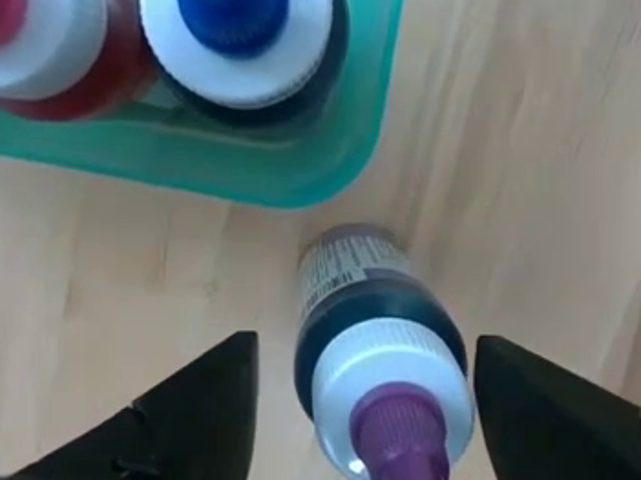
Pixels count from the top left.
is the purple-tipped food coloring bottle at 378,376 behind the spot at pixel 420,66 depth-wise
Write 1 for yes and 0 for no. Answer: 0
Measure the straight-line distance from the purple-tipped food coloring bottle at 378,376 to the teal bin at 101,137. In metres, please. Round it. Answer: 0.12 m
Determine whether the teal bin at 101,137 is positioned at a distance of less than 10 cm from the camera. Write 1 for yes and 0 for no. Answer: 0
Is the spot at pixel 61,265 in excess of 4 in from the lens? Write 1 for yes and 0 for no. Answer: 1
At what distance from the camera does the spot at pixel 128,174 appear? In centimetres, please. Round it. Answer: 18 cm
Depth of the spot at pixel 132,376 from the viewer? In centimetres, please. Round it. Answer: 20 cm
